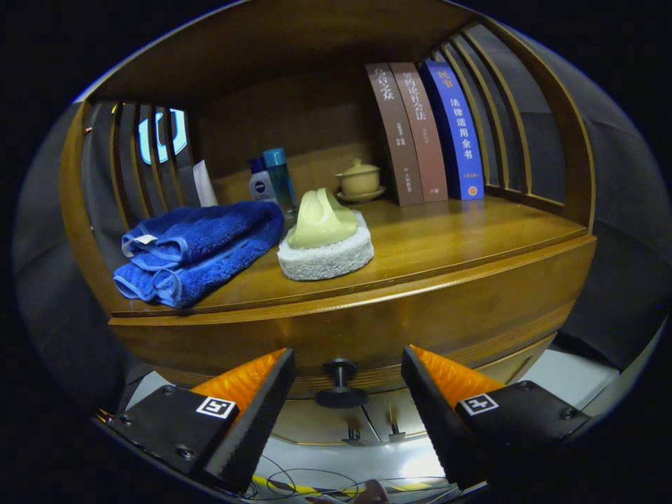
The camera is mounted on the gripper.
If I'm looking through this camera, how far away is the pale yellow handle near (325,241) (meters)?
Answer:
0.158 m
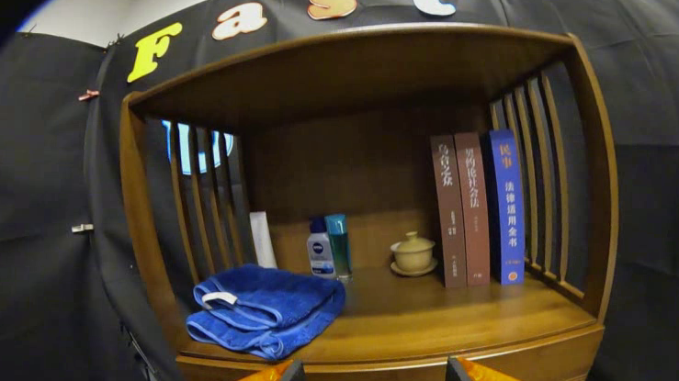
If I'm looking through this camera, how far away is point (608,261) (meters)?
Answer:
0.213 m
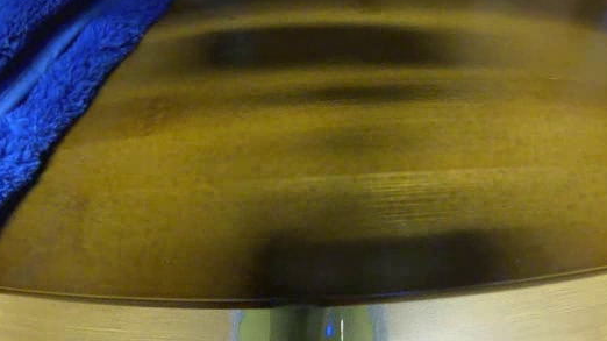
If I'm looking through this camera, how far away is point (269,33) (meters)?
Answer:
0.130 m
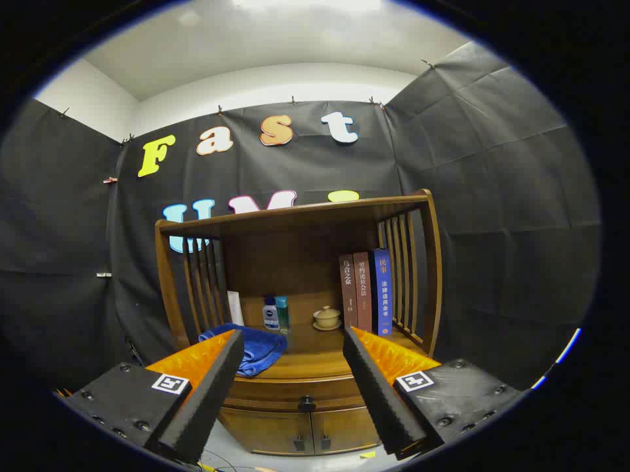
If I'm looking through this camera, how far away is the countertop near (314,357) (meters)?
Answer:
0.435 m
